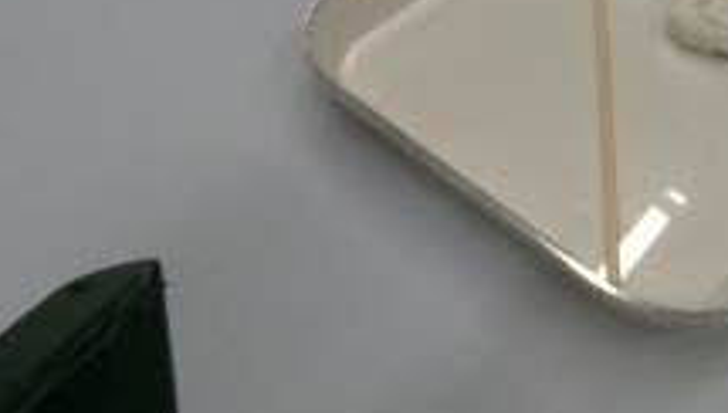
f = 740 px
Can the camera see the lumps right now? (Y/N)
=> Y.
Find the dish and give the pixel.
=> (x=492, y=59)
